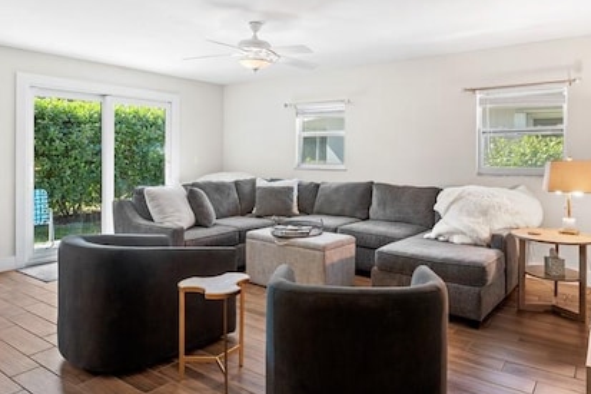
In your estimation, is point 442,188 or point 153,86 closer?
point 442,188

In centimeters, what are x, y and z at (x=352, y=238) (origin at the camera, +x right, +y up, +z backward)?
(53, -36, -377)

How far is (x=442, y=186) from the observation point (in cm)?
455

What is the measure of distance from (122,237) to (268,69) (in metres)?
3.37

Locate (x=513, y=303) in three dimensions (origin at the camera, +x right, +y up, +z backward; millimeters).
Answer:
(1824, -880, -3374)

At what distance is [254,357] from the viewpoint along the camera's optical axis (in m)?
2.67

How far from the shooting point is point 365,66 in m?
5.11

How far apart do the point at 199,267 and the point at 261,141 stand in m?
3.92

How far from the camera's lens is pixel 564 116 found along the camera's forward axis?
3728 mm

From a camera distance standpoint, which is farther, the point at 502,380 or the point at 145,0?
the point at 145,0

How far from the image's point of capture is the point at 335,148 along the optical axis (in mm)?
5597

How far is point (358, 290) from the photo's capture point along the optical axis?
4.83 ft

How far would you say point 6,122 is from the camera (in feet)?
15.4

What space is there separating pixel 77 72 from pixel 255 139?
2.40 m

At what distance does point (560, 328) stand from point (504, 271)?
56 cm

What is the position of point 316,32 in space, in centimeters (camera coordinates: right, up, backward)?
(21, 152, -374)

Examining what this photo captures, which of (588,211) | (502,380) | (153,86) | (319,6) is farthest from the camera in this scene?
(153,86)

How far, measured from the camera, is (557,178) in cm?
307

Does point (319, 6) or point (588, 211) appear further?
point (588, 211)

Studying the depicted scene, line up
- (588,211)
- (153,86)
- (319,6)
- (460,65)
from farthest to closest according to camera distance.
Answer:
(153,86) > (460,65) > (588,211) > (319,6)

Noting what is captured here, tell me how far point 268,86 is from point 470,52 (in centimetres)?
300

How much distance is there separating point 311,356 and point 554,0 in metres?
2.98

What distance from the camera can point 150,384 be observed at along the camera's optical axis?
2399mm
